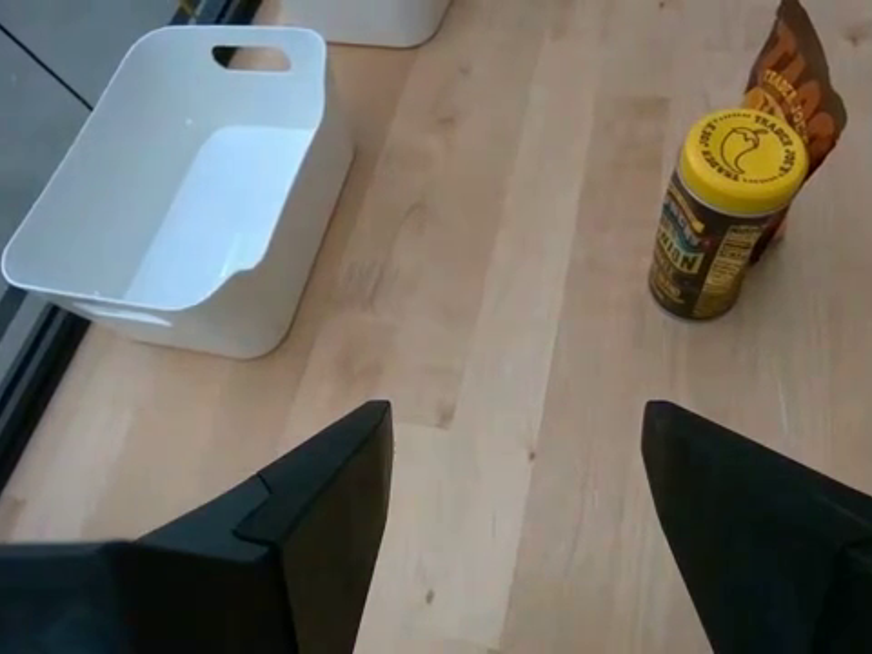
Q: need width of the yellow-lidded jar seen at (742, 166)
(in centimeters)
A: 4.3
